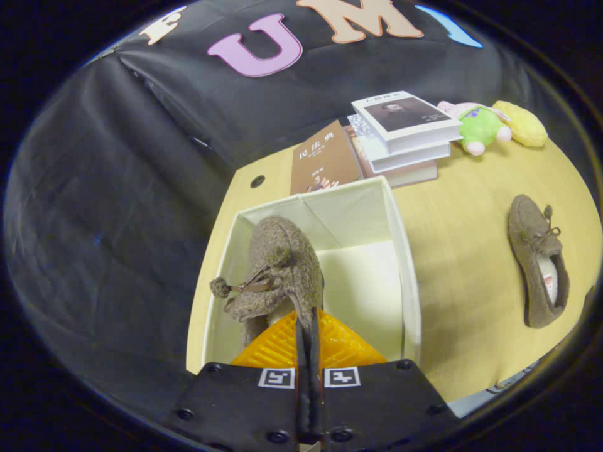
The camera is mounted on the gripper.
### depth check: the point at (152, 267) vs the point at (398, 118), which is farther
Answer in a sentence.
I think the point at (152, 267).

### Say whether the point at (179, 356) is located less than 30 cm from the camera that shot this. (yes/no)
No

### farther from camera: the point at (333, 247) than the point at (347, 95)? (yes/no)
No

